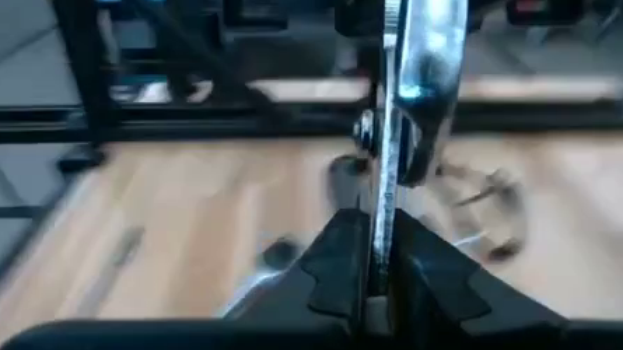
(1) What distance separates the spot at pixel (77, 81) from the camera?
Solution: In this image, the depth of the spot at pixel (77, 81) is roughly 523 mm.
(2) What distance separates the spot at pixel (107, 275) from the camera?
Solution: The spot at pixel (107, 275) is at a depth of 389 mm.
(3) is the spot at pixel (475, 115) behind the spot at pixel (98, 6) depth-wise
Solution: Yep
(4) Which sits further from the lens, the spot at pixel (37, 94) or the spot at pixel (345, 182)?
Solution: Between the spot at pixel (345, 182) and the spot at pixel (37, 94), the more distant from the lens is the spot at pixel (37, 94).
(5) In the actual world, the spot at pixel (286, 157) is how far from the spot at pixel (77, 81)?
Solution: distance from the spot at pixel (286, 157) to the spot at pixel (77, 81) is roughly 257 mm
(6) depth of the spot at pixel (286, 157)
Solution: The spot at pixel (286, 157) is at a depth of 545 mm.
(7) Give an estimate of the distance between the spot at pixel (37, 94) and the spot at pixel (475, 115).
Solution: Measured in 3D, the distance from the spot at pixel (37, 94) to the spot at pixel (475, 115) is 2479 mm.
